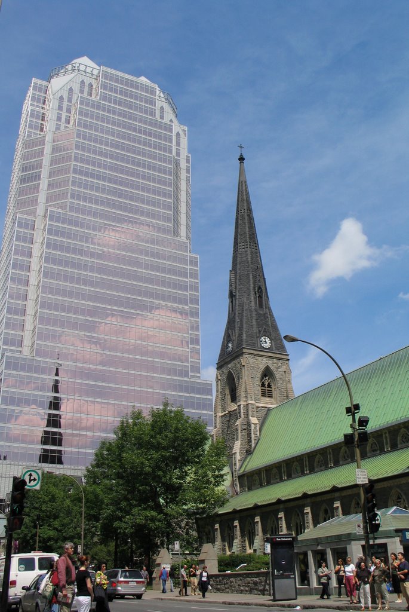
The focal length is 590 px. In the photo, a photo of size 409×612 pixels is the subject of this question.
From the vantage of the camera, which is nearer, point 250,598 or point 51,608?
point 51,608

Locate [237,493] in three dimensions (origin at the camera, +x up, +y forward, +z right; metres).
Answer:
(-19.81, 62.72, 3.54)

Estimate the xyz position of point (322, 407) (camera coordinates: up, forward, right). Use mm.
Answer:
(-9360, 54500, 10815)

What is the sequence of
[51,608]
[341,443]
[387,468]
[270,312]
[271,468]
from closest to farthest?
[51,608], [387,468], [341,443], [271,468], [270,312]

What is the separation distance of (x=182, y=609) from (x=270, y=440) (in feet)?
136

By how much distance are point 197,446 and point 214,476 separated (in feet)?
8.64

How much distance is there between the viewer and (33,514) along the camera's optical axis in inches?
2562

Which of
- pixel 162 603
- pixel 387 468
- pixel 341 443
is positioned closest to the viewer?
pixel 162 603

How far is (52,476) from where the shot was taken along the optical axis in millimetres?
71375

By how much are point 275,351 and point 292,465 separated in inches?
824

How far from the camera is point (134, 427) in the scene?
48.8m

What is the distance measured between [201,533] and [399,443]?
1086 inches

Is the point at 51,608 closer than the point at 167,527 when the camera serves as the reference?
Yes

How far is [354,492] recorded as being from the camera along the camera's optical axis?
40.1m

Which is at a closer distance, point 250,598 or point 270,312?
point 250,598

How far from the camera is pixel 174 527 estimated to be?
1774 inches

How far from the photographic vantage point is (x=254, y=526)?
51750 millimetres

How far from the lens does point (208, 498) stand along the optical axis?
149ft

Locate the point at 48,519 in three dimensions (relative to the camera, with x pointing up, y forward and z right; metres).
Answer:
(-23.43, 65.06, -17.17)

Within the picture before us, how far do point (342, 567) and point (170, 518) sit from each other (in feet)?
67.4

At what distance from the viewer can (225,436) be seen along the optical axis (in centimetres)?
7100

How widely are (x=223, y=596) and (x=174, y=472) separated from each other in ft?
54.1

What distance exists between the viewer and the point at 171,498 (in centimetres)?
4622
